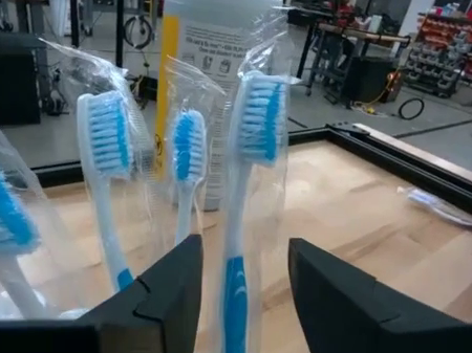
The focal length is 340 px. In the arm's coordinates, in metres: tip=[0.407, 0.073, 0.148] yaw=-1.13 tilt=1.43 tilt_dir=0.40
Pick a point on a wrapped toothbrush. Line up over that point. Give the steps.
Wrapped toothbrush: at (250, 157)
Spot straight below the gripper: (238, 271)
Gap right in the image ~ -0.006 m (measured in the arm's xy plane; from this camera angle, the point appears right of the landing spot)
Gap up in the image ~ 0.014 m
Image right, in the arm's axes = (cos(yaw), sin(yaw)) = (cos(-1.13), sin(-1.13)) = (0.427, -0.904)
Image up, in the arm's axes = (-sin(yaw), cos(yaw)) = (0.904, 0.427)
Move = gap right * image right + gap up * image up = -0.006 * (0.427, -0.904) + 0.014 * (0.904, 0.427) = (0.010, 0.011) m
Target = tip + move = (0.407, 0.073) + (0.010, 0.011) = (0.417, 0.084) m
Distance to move = sqrt(0.010**2 + 0.011**2) = 0.015 m
Already lined up (within 0.02 m)? 0.015 < 0.02, so yes
